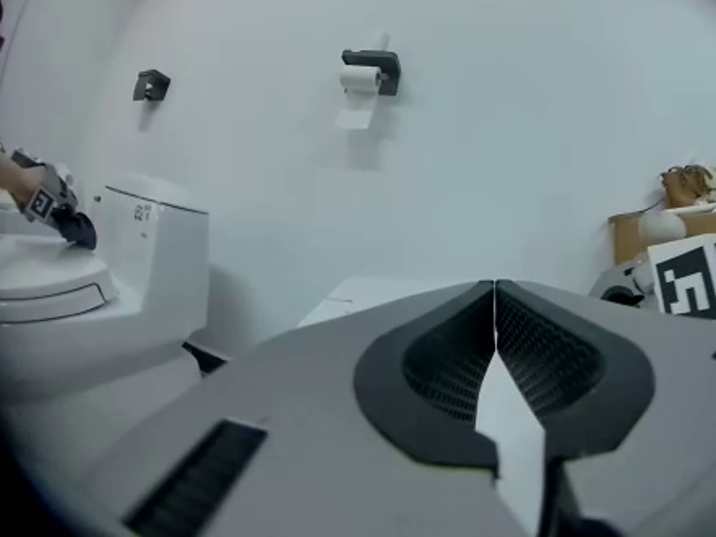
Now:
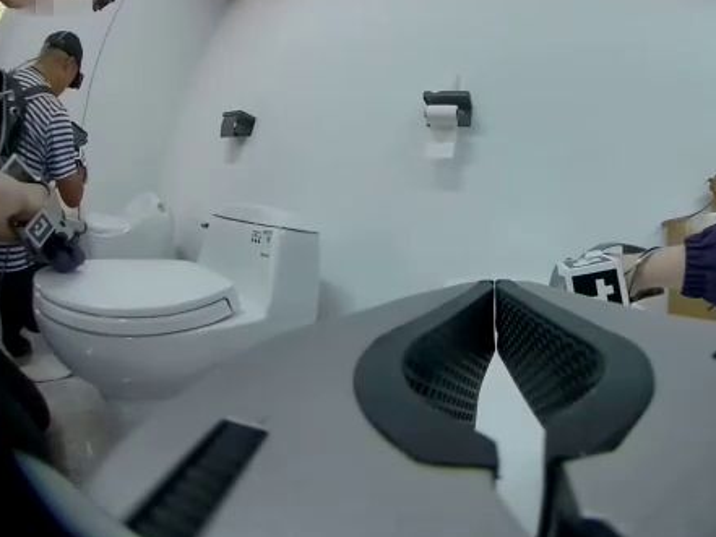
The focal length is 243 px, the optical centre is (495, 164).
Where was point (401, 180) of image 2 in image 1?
[310, 155]
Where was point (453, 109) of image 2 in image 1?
[374, 71]
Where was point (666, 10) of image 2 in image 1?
[629, 1]
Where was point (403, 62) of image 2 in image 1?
[331, 21]
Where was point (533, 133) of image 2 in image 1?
[468, 109]
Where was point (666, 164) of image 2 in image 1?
[616, 156]
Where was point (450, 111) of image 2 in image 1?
[370, 73]
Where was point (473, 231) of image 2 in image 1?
[388, 219]
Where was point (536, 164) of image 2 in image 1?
[468, 145]
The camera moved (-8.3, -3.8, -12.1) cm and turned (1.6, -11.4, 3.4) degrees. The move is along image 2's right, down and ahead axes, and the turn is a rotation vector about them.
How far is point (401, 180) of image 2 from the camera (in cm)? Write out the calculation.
Match in image 1: (310, 155)
Lens distortion: too large to triangulate
Depth by eye ≈ 85.4 cm
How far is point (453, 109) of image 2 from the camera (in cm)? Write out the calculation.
Match in image 1: (374, 71)
Lens distortion: too large to triangulate
Depth by eye ≈ 80.2 cm
